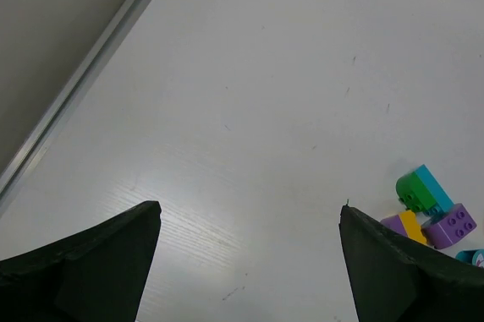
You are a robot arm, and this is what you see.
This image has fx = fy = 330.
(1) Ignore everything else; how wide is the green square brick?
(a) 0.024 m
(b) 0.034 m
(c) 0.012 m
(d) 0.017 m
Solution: (b)
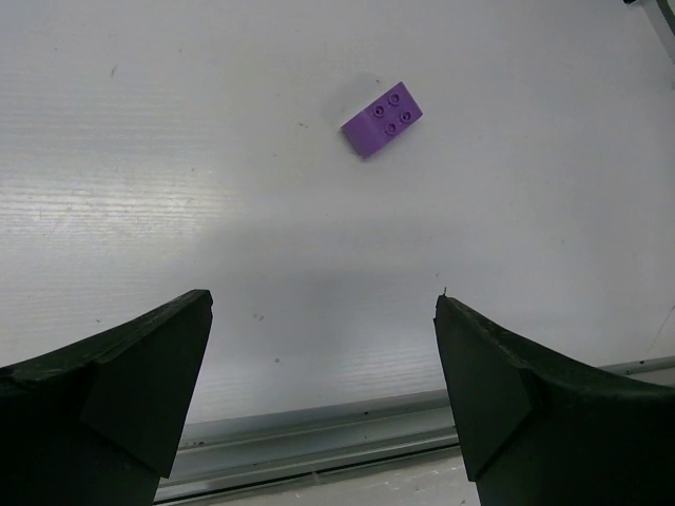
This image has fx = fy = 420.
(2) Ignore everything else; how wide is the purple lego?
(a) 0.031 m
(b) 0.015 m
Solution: (a)
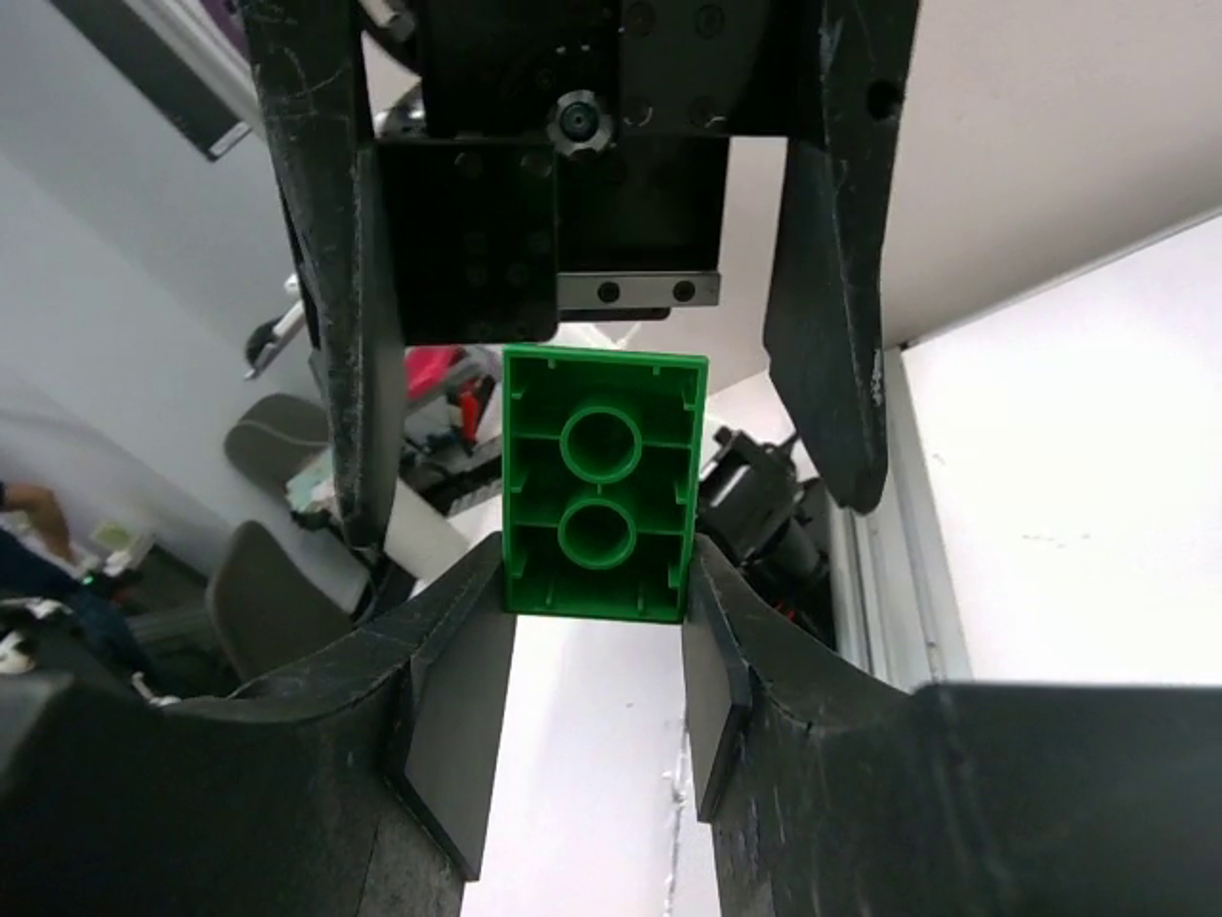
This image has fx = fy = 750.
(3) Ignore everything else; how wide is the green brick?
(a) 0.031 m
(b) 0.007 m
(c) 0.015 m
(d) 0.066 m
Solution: (a)
